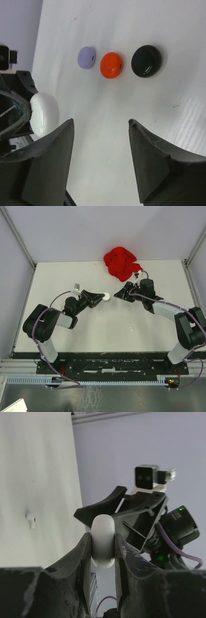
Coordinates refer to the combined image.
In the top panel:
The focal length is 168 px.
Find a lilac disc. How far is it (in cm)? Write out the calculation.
Pixel: (87, 57)
Endpoints: (86, 46), (86, 68)
Apparent size = 68 - 46 = 22 px
Actual size ~ 4.7 cm
Depth = focal length * actual size / apparent size = 168 * 4.7 / 22 = 35.9 cm
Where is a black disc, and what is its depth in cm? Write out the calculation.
Pixel: (146, 61)
Endpoints: (134, 73), (158, 49)
Apparent size = sqrt((158 - 134)**2 + (73 - 49)**2) = 34 px
Actual size ~ 4.7 cm
Depth = focal length * actual size / apparent size = 168 * 4.7 / 34 = 23.2 cm
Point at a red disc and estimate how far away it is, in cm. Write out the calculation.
Pixel: (111, 64)
Endpoints: (111, 52), (111, 78)
Apparent size = 78 - 52 = 26 px
Actual size ~ 4.8 cm
Depth = focal length * actual size / apparent size = 168 * 4.8 / 26 = 31.0 cm
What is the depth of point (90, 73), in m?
0.375
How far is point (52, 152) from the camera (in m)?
0.083
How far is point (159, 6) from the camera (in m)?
0.252
